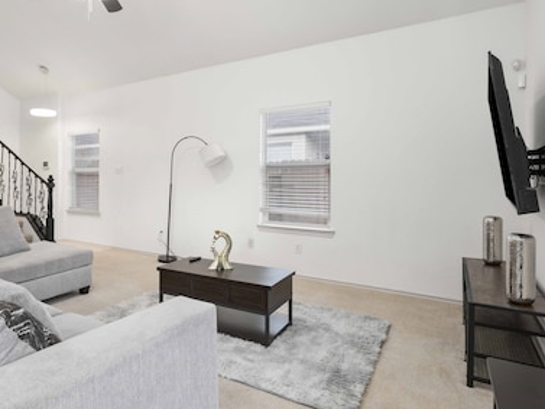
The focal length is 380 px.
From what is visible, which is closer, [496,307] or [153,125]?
[496,307]

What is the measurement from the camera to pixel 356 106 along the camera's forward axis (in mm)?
4444

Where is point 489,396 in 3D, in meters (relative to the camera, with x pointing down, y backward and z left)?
(1.08, -2.52, -1.19)

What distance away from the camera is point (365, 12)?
4061 millimetres

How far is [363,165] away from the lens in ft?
14.6

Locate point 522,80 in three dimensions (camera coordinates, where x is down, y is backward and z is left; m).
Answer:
(-1.14, -3.90, -2.19)

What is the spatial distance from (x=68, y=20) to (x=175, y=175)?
258 cm

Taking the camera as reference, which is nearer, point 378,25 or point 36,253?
point 36,253

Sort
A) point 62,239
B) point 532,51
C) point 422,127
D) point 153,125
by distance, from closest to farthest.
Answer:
1. point 532,51
2. point 422,127
3. point 153,125
4. point 62,239

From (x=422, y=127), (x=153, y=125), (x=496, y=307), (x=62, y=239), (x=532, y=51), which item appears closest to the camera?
(x=496, y=307)

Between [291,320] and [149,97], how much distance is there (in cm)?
412

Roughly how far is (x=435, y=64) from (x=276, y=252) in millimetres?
2670

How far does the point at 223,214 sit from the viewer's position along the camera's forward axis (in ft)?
17.3

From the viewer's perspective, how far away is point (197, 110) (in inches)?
211

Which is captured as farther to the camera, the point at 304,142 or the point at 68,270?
the point at 304,142

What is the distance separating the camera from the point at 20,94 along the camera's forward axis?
680 cm

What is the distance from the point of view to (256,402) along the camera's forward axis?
221cm

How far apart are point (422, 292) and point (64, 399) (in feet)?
12.8

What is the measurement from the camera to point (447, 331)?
344cm

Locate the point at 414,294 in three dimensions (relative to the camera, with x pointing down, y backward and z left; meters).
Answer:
(0.90, -4.33, -1.39)

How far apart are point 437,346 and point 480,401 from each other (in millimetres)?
696

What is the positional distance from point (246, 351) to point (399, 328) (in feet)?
4.48

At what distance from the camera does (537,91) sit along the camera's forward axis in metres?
3.20
